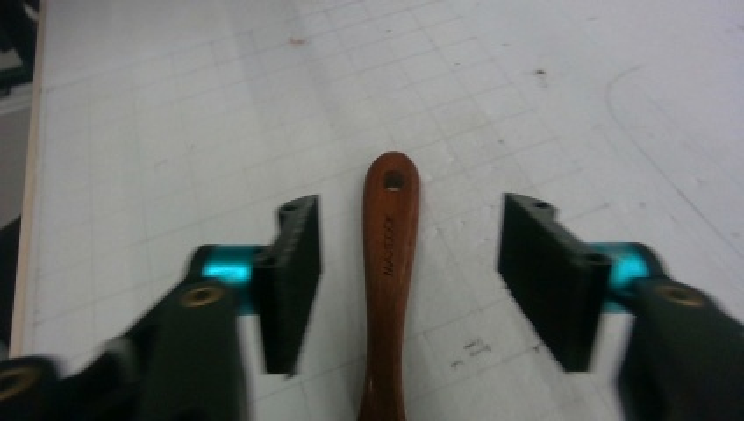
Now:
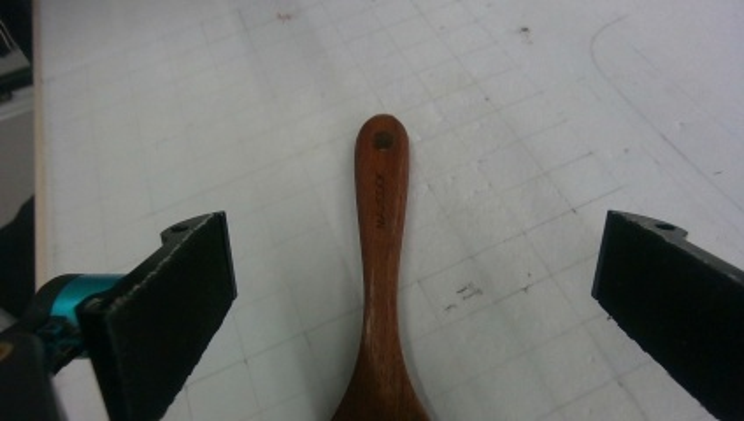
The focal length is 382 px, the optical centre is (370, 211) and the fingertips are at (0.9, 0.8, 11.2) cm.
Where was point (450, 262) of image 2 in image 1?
[458, 313]
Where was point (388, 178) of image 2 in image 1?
[398, 221]
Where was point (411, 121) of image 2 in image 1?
[422, 160]
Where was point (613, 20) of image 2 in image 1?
[629, 68]
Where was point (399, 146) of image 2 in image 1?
[409, 187]
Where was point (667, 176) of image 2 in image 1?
[684, 234]
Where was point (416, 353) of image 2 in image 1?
[420, 412]
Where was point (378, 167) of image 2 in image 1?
[387, 209]
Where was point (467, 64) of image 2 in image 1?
[481, 103]
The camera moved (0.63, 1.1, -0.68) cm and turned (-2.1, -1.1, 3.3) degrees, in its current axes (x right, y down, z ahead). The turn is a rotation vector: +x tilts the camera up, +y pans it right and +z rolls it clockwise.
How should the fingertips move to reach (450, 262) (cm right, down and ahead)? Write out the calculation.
Match in image 1: (458, 313)
Lens distortion: small
Corrected for the turn = (458, 313) rotated by (2.1, 1.1, -3.3) degrees = (470, 293)
Disparity in y = 293 - 262 = 31 px
Pixels from centre = 293 - 211 = 82 px
Depth = (focal length * move down - pixels from centre * move ahead) / disparity = (382 * 1.1 - 82 * (-0.68)) / 31 = (420.2 - (-55.76)) / 31 = 475.96 / 31 = 15.4 cm
Right of the camera = (x - centre x) * depth / focal length = (450 - 370) * 15.4 / 382 = 3.2 cm
Down from the camera = (y - centre y) * depth / focal length = (262 - 211) * 15.4 / 382 = 2.1 cm
From the fingertips = (right, down, depth) - fingertips = (3.2, 2.1, 15.4) - (0.9, 0.8, 11.2) = (2.3, 1.3, 4.2) cm
Would the fingertips close on that exact spot? no
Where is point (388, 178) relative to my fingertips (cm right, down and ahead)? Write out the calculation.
Match in image 1: (398, 221)
Lens distortion: small
Corrected for the turn = (398, 221) rotated by (2.1, 1.1, -3.3) degrees = (406, 205)
Disparity in y = 205 - 178 = 27 px
Pixels from centre = 205 - 211 = -6 px
Depth = (focal length * move down - pixels from centre * move ahead) / disparity = (382 * 1.1 - (-6) * (-0.68)) / 27 = (420.2 - 4.08) / 27 = 416.12 / 27 = 15.4 cm
Right of the camera = (x - centre x) * depth / focal length = (388 - 370) * 15.4 / 382 = 0.7 cm
Down from the camera = (y - centre y) * depth / focal length = (178 - 211) * 15.4 / 382 = -1.3 cm
From the fingertips = (right, down, depth) - fingertips = (0.7, -1.3, 15.4) - (0.9, 0.8, 11.2) = (-0.2, -2.1, 4.2) cm
Would the fingertips close on that exact spot? no
